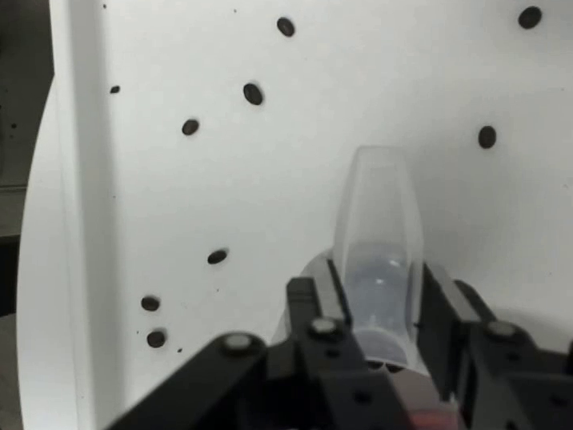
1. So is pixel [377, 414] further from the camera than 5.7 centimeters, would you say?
yes
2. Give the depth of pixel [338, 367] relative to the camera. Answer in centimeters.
about 11.3 centimeters
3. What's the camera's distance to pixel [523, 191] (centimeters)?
about 28.8 centimeters
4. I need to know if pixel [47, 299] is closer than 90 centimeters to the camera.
yes
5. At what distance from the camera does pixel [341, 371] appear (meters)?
about 0.107 meters
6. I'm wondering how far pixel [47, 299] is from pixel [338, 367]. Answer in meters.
about 0.305 meters
